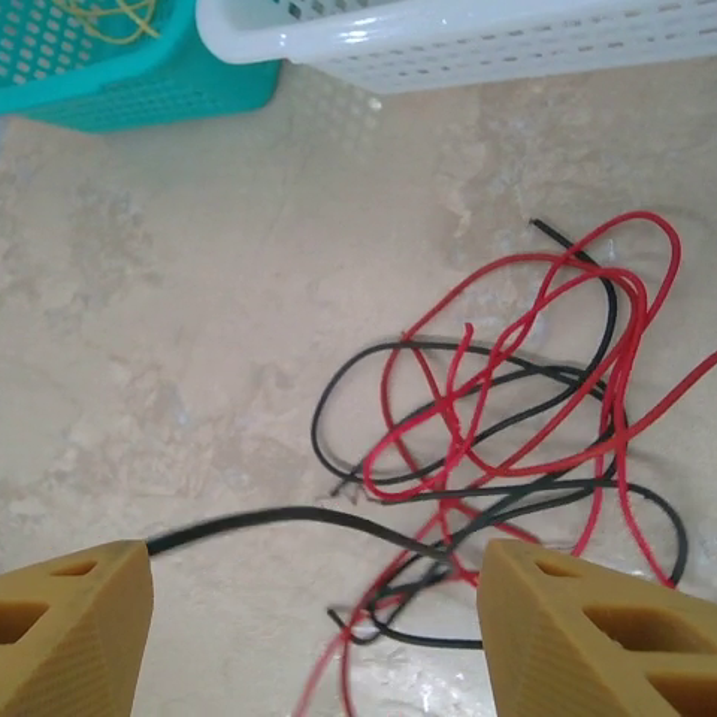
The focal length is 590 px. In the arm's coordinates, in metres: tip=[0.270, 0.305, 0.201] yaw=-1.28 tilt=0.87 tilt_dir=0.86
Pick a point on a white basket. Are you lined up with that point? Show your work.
White basket: at (386, 45)
Where the gripper would land if it went straight down: (559, 523)
Error right in the picture ≈ -0.025 m
Error up in the picture ≈ 0.172 m
Picture right, in the arm's axes = (cos(yaw), sin(yaw)) = (cos(-1.28), sin(-1.28)) = (0.287, -0.958)
Picture up, in the arm's axes = (-sin(yaw), cos(yaw)) = (0.958, 0.287)
Move = error right · picture right + error up · picture up = -0.025 · (0.287, -0.958) + 0.172 · (0.958, 0.287) = (0.158, 0.073) m
Target = tip + move = (0.270, 0.305) + (0.158, 0.073) = (0.428, 0.378) m
Length of the move = √(0.158² + 0.073²) = 0.174 m
Lined up (within 0.02 m)? 0.174 ≥ 0.02, so no
